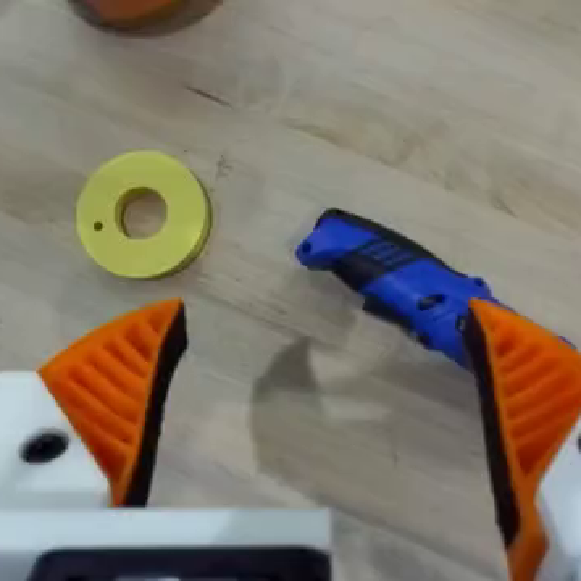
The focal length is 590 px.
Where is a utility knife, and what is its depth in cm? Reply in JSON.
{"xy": [396, 283], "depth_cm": 36.8}
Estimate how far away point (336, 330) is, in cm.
40.2
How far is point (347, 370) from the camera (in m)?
0.40
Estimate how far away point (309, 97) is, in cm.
42.7
